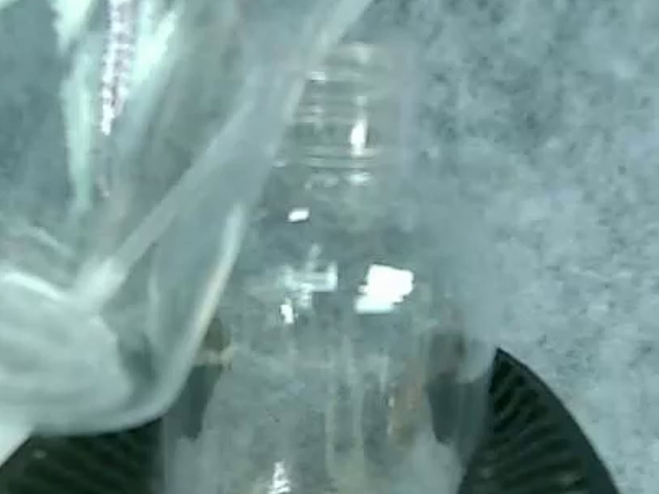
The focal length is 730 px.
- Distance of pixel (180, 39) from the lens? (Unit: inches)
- about 4.2 inches
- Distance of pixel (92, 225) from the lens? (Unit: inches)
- about 4.6 inches
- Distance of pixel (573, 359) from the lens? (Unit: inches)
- about 5.1 inches
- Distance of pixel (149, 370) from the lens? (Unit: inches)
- about 4.9 inches
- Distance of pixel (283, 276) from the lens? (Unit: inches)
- about 4.7 inches
